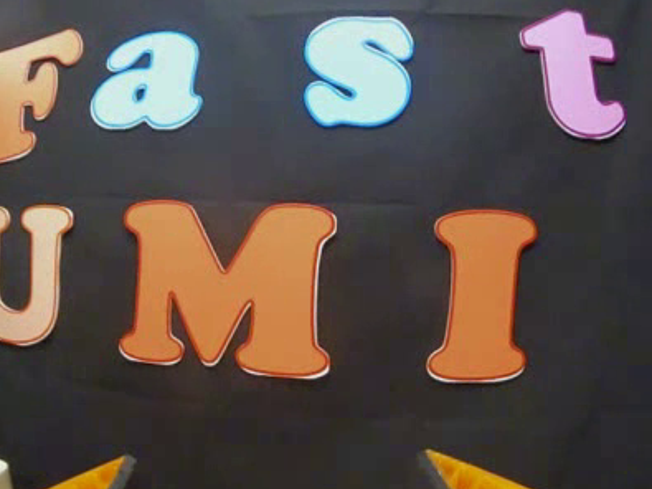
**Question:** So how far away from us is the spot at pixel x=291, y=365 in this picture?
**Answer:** 75.9 cm

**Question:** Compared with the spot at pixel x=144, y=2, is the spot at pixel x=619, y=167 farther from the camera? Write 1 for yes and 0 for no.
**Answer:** 0

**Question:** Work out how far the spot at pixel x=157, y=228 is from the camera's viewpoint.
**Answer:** 81.0 cm

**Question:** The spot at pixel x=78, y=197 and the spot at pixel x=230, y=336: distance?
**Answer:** 37.9 cm

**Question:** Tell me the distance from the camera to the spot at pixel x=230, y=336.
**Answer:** 77.5 cm

